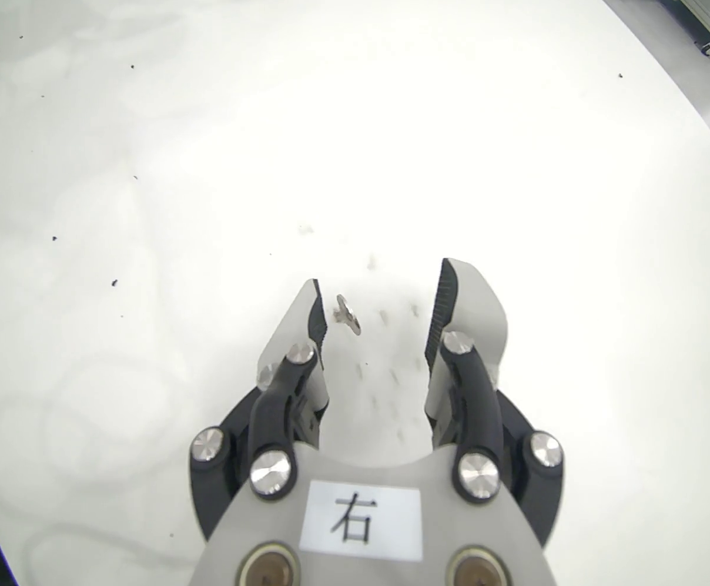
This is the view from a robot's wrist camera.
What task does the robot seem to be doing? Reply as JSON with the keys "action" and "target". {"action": "picking up", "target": "small metal part"}
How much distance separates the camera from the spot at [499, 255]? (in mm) 156 millimeters, roughly.
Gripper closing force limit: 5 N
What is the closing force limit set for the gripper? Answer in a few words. 5 N
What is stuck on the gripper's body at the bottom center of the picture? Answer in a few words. A white label with a black character
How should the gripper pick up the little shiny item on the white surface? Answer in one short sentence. Center the jaws around it and close them slowly and gently so it doesn't slip or flick away.
